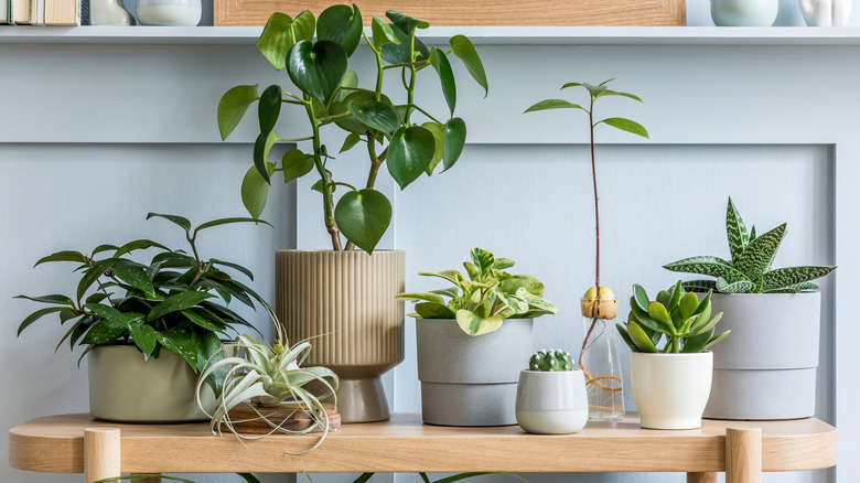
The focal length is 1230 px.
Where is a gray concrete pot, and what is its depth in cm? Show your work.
Position in the image: (765, 356)
Edge pixels: (749, 419), (782, 293)
Apparent size = √((782 - 749)² + (419 - 293)²) = 130 px
Physical size ≈ 15.1 cm
Depth = focal length × physical size / apparent size = 1230 × 15.1 / 130 = 142.9 cm
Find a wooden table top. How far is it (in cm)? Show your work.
Position in the image: (412, 446)
Edge pixels: (9, 446), (836, 446)
Apparent size = 836 - 9 = 827 px
Physical size ≈ 88.8 cm
Depth = focal length × physical size / apparent size = 1230 × 88.8 / 827 = 132.1 cm
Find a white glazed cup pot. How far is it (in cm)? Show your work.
Position in the image: (670, 388)
Edge pixels: (631, 390), (710, 385)
Apparent size = √((710 - 631)² + (390 - 385)²) = 79 px
Physical size ≈ 8.9 cm
Depth = focal length × physical size / apparent size = 1230 × 8.9 / 79 = 138.6 cm
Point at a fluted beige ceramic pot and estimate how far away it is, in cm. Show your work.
Position in the image: (346, 319)
Edge pixels: (320, 250), (382, 420)
Apparent size = √((382 - 320)² + (420 - 250)²) = 181 px
Physical size ≈ 20.9 cm
Depth = focal length × physical size / apparent size = 1230 × 20.9 / 181 = 142.0 cm
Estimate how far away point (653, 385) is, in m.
1.379
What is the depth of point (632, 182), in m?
1.638
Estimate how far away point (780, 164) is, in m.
1.636
